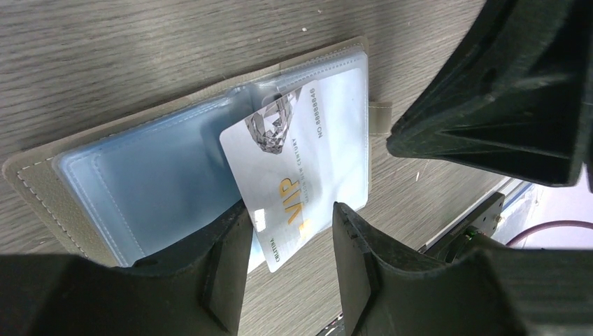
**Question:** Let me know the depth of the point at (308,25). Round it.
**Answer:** The point at (308,25) sits 14 cm from the camera.

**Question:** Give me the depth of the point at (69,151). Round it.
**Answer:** The range from the camera to the point at (69,151) is 10 cm.

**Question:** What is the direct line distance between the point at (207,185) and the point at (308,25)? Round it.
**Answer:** The actual distance between the point at (207,185) and the point at (308,25) is close to 9 cm.

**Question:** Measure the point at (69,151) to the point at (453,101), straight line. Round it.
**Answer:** From the point at (69,151) to the point at (453,101) it is 14 cm.

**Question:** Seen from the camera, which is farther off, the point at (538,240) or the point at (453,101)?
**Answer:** In this photo, of the point at (538,240) and the point at (453,101), the more distant one is the point at (538,240).

